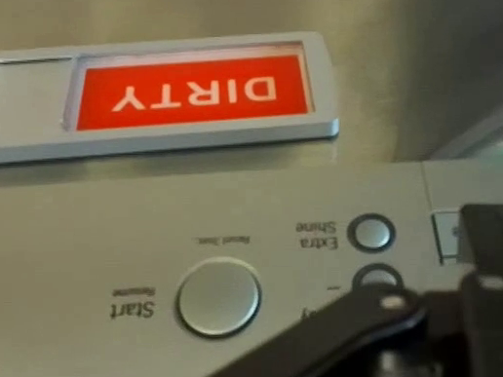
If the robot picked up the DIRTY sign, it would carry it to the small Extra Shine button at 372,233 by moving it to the right in the frame.
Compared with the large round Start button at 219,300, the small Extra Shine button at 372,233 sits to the right in the photo.
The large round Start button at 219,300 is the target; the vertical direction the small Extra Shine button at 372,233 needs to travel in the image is down.
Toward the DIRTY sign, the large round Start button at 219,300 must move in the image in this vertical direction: up.
